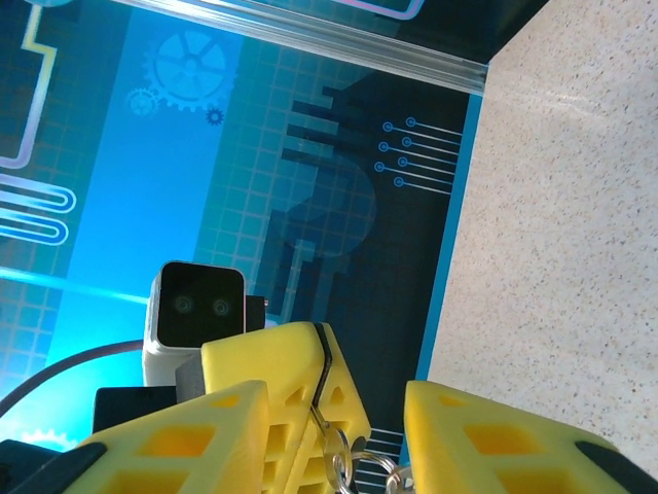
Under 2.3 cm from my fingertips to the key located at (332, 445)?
no
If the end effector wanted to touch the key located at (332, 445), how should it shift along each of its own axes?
left: 0.1 cm; down: 3.1 cm; forward: 1.2 cm
